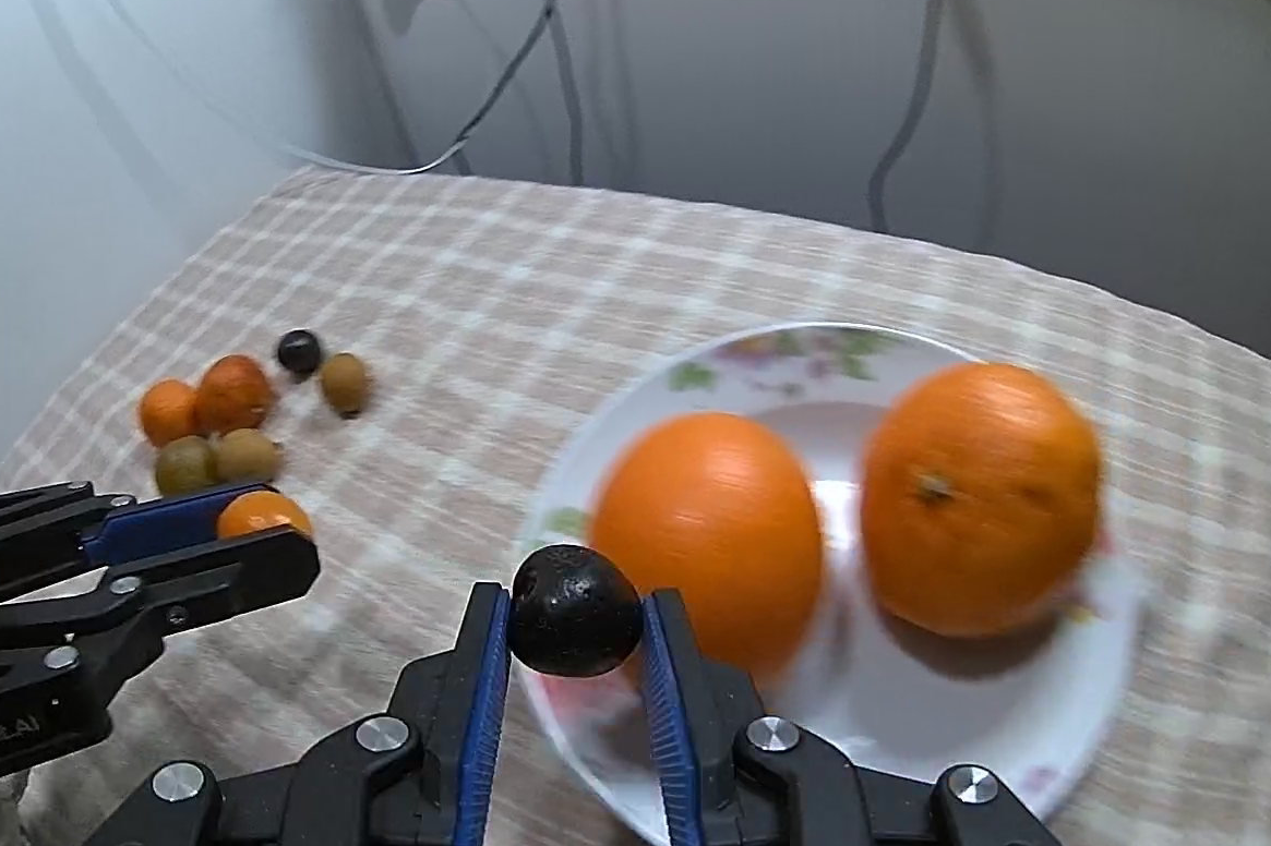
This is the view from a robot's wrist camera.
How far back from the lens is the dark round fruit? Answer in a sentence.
Relative to the camera, the dark round fruit sits at a depth of 0.110 m.
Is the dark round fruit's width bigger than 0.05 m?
no
